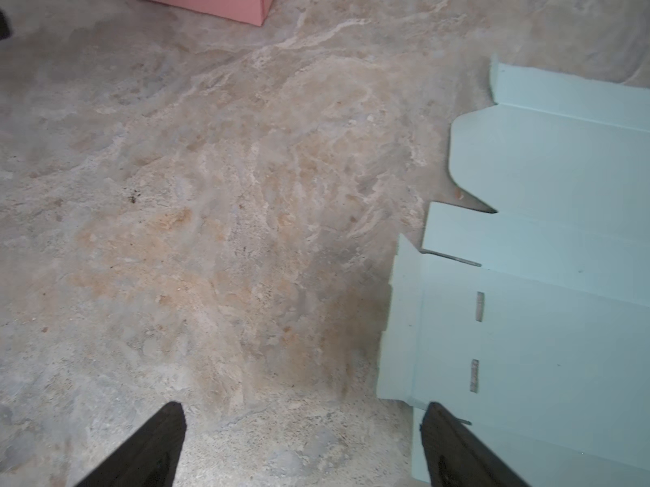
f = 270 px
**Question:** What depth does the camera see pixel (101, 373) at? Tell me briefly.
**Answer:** About 17.1 centimetres.

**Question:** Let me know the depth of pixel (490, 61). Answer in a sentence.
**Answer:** That's 27.7 centimetres.

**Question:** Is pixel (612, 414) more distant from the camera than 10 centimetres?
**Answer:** Yes.

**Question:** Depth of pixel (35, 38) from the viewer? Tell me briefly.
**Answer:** 24.9 centimetres.

